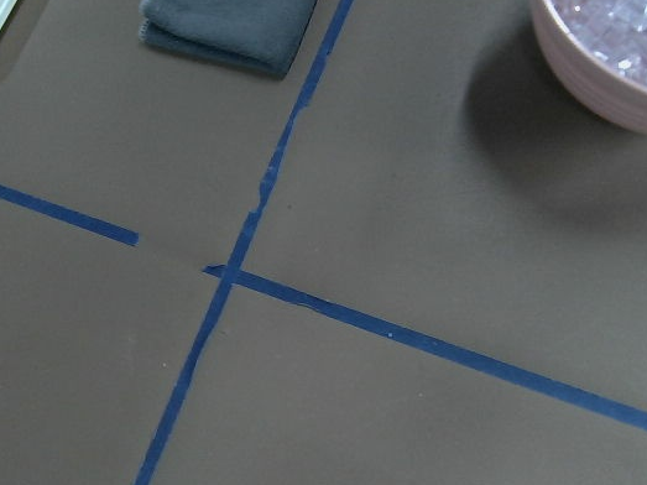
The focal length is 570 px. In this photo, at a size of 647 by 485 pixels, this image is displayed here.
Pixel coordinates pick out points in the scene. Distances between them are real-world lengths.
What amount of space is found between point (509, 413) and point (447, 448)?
0.042 metres

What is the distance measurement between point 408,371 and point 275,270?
0.107 metres

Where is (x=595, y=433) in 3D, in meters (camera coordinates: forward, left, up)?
(0.325, -0.155, -0.109)

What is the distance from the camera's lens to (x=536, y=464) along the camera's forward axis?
323 mm

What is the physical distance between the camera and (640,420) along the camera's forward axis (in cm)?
32.4

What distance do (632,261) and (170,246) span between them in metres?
0.296

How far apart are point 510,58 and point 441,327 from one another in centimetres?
19.4

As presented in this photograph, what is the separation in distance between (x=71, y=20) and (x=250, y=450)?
1.174 ft

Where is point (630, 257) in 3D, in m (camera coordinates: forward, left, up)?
(0.351, -0.188, -0.010)

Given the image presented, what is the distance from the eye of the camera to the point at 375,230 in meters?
0.375

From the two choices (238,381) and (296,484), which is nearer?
(296,484)

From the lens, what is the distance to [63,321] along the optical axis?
38.2 cm

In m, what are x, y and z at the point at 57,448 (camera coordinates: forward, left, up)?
(0.357, 0.168, -0.131)

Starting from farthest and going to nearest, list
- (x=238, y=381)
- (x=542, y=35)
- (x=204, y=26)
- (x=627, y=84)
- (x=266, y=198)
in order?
1. (x=204, y=26)
2. (x=266, y=198)
3. (x=238, y=381)
4. (x=542, y=35)
5. (x=627, y=84)

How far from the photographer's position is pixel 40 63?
44.6cm

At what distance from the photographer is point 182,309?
37.4 cm

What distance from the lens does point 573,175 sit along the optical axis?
0.370m

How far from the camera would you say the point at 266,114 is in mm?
409

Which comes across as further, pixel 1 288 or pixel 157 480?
pixel 1 288

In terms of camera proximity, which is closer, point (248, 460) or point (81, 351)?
point (248, 460)

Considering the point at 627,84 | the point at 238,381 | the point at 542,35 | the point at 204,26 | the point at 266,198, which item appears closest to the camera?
the point at 627,84

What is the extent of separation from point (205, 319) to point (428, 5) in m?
0.274

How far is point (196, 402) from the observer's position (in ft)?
1.166
